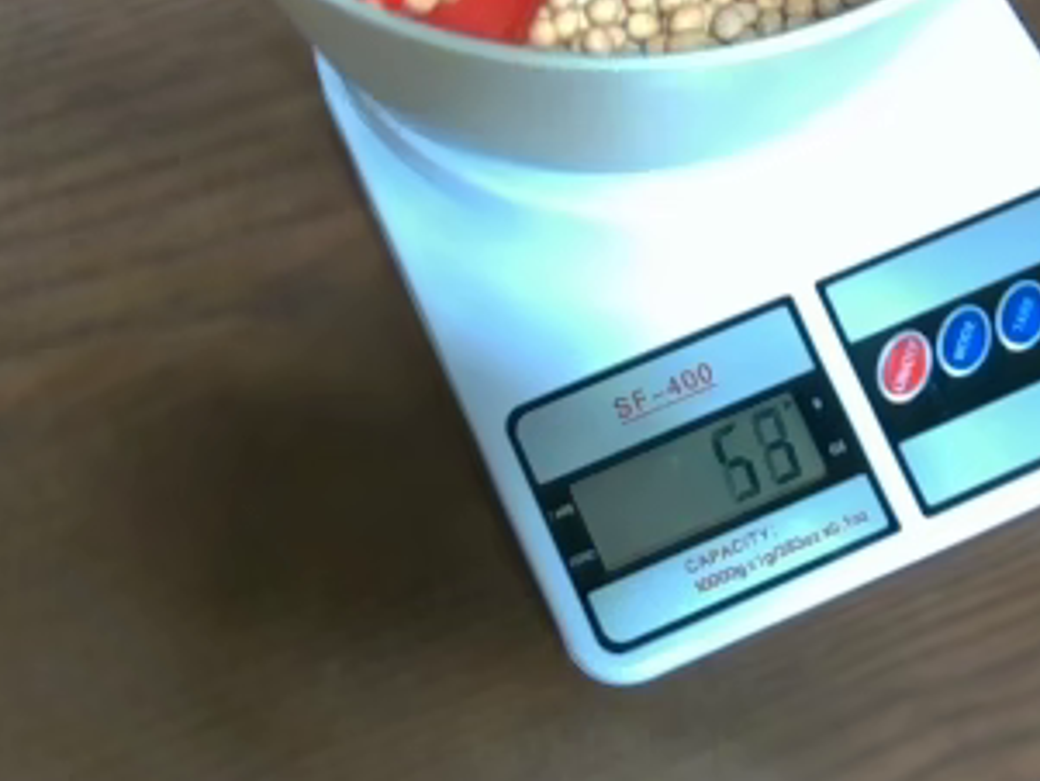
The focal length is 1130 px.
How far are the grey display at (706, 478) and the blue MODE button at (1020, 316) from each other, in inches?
3.0 in
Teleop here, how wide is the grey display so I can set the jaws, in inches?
0.8 in
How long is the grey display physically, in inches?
2.0 in
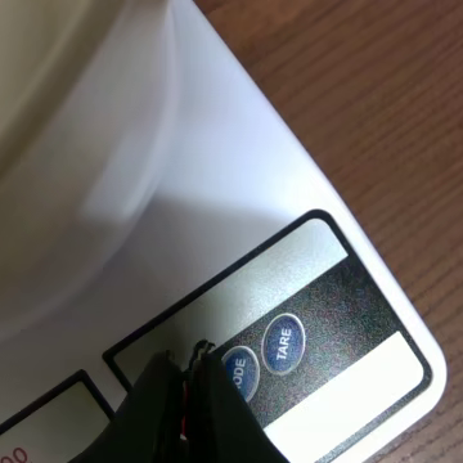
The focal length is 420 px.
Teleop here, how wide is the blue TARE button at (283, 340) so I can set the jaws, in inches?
0.4 in
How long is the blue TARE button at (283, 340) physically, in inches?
0.6 in
